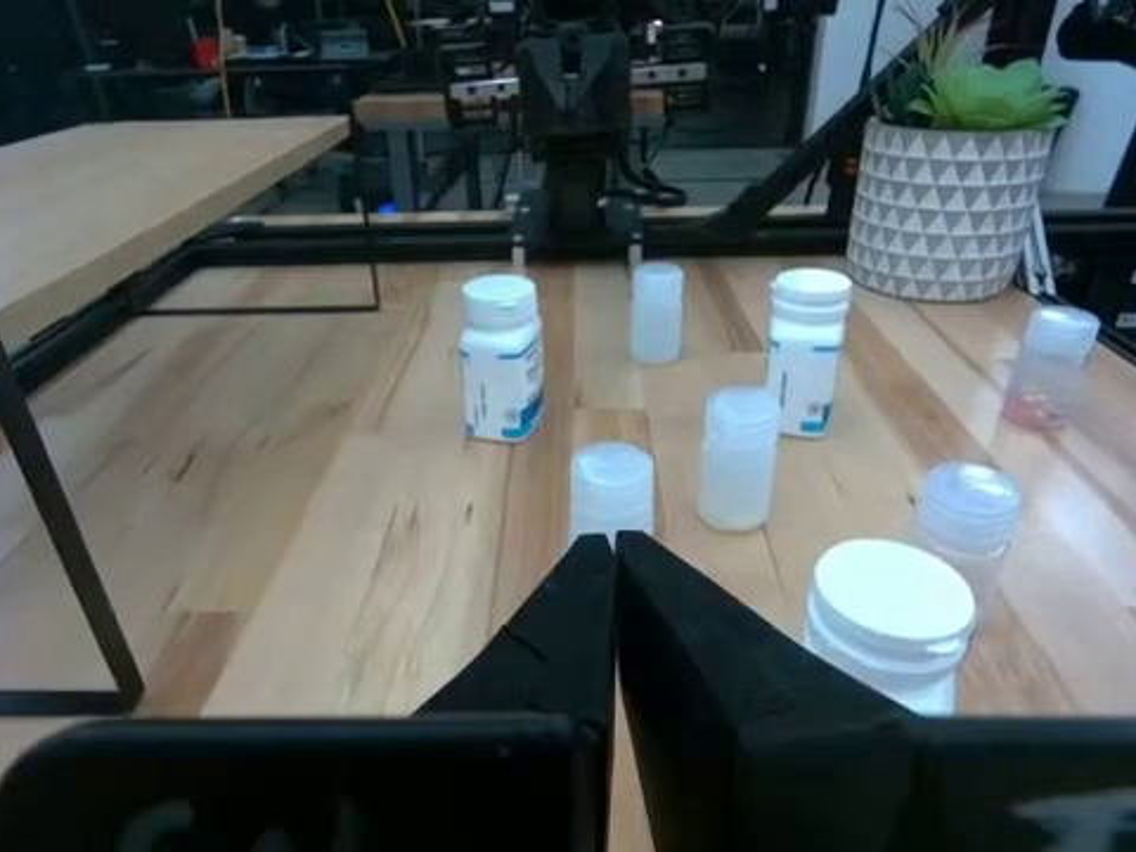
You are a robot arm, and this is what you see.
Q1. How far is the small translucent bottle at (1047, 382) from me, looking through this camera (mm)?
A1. Approximately 413 mm

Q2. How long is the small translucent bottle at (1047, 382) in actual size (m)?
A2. Approximately 0.07 m

